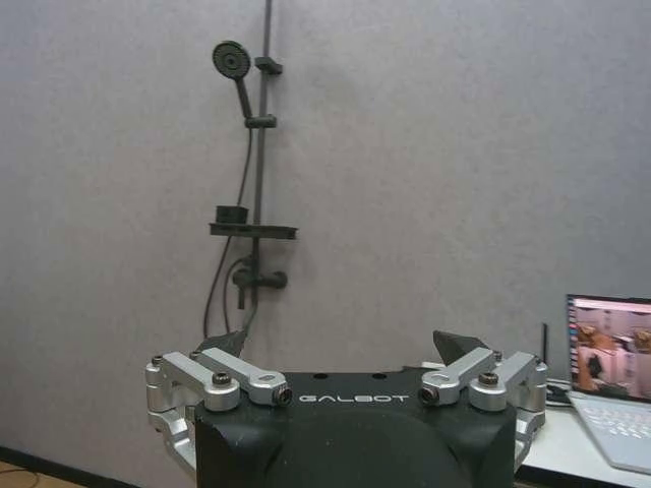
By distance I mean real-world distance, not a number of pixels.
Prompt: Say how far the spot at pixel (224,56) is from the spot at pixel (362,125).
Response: I'd say 45.9 cm.

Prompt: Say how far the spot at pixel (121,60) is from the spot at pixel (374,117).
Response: I'd say 102.9 cm.

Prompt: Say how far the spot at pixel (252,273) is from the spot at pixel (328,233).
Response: I'd say 27.4 cm.

